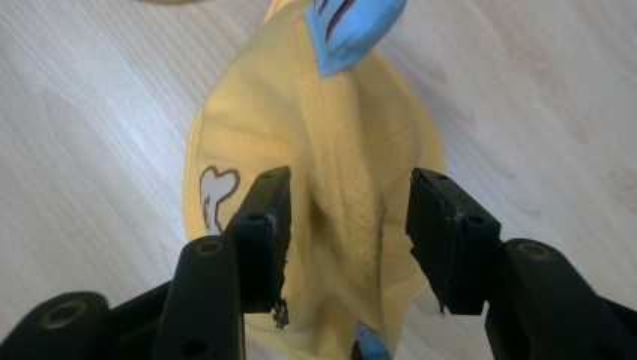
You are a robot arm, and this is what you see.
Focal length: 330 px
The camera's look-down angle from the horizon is 87 degrees.
